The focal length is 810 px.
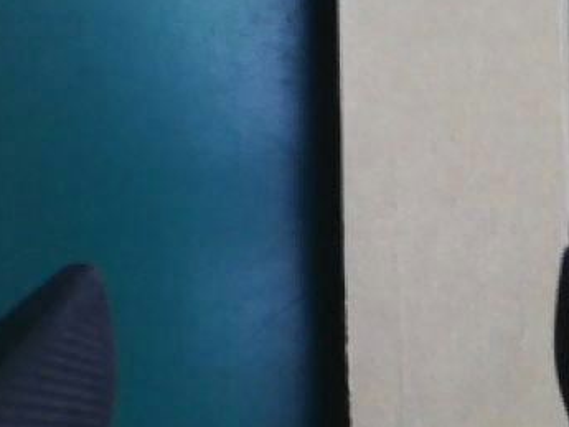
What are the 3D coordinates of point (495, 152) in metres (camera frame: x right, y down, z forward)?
(0.076, -0.022, 0.289)

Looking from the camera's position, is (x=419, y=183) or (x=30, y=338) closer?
(x=30, y=338)

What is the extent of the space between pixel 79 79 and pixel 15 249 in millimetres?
58

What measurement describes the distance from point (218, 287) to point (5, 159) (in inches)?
3.19

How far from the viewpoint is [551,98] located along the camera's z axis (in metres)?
0.290

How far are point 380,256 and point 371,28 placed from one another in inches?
3.14

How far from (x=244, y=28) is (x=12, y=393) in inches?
7.87

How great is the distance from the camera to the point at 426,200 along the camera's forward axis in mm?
288

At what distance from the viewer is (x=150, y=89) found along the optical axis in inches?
10.70

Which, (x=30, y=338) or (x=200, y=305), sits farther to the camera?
(x=200, y=305)

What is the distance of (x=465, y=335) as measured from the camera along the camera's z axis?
296mm

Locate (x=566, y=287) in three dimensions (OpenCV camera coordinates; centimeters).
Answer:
(3.9, 1.0, 11.5)

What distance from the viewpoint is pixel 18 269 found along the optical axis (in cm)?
27.4

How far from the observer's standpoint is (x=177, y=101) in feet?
0.897

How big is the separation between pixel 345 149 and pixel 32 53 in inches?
4.26

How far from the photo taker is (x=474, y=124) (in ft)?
0.943

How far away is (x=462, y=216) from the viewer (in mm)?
291

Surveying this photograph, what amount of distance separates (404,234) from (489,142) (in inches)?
1.77

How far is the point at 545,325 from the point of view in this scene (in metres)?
0.300

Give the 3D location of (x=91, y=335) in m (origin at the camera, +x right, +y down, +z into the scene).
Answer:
(-0.025, 0.016, 0.113)
